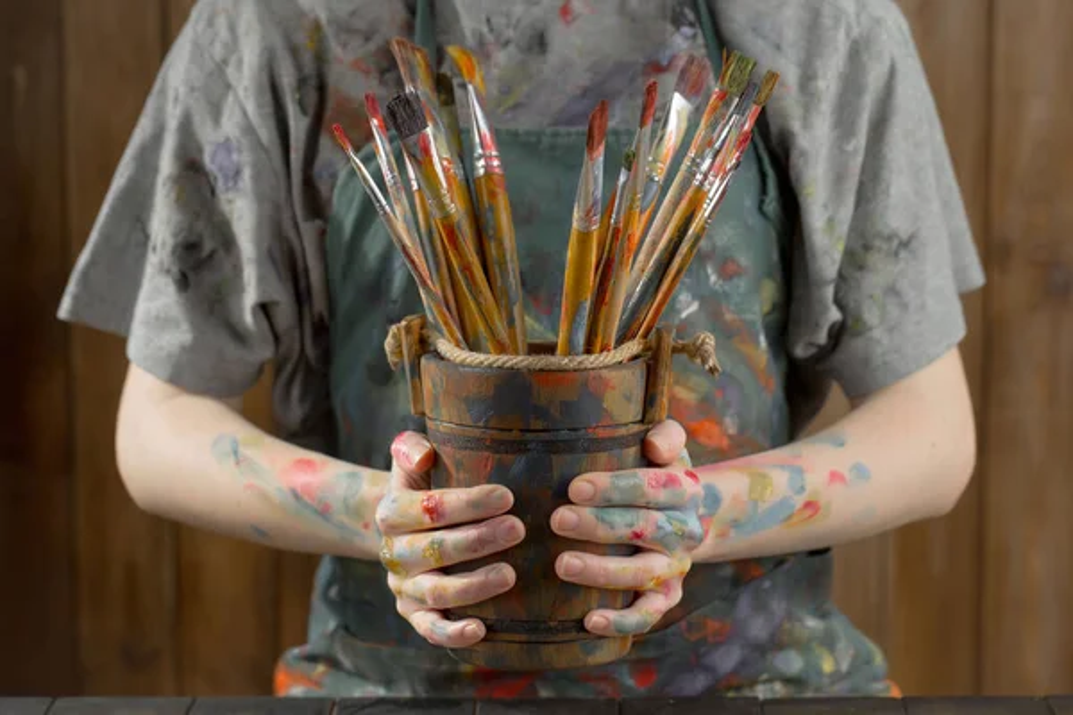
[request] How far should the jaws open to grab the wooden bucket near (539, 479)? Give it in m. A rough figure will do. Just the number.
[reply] 0.11
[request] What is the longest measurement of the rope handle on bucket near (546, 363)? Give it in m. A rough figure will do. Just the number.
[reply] 0.17
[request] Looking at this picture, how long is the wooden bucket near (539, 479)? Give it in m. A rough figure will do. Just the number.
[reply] 0.16
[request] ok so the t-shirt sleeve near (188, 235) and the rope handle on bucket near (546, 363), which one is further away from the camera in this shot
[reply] t-shirt sleeve
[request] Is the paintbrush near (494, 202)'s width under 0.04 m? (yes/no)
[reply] Yes
